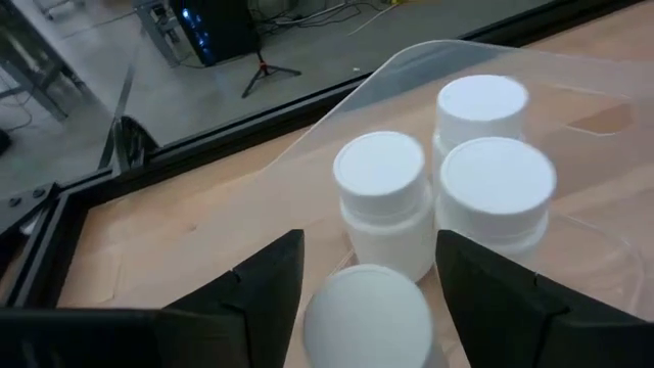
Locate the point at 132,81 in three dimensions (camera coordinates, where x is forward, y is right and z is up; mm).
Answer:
(2668, -1609, 864)

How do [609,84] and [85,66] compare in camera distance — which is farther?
[85,66]

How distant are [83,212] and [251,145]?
0.15m

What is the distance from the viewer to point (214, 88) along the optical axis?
2.25 meters

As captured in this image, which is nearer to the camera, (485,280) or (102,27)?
(485,280)

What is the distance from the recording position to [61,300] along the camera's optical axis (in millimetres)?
216

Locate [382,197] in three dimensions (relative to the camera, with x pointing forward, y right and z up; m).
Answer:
(0.119, 0.019, -0.004)

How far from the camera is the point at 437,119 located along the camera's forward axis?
5.96 inches

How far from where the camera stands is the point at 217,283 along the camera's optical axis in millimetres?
68

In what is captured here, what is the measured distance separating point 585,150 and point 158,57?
131.31 inches

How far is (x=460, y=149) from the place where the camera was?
125 mm

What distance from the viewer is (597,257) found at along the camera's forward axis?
0.16 meters

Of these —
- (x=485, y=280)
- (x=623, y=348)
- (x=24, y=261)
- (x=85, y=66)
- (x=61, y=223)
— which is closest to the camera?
(x=623, y=348)

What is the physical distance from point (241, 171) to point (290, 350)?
143mm

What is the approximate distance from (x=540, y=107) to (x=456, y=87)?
125 mm

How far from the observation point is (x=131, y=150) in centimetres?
26.6

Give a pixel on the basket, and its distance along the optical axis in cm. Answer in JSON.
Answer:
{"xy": [582, 174], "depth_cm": 19.0}

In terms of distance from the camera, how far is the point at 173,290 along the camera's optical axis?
19.9cm
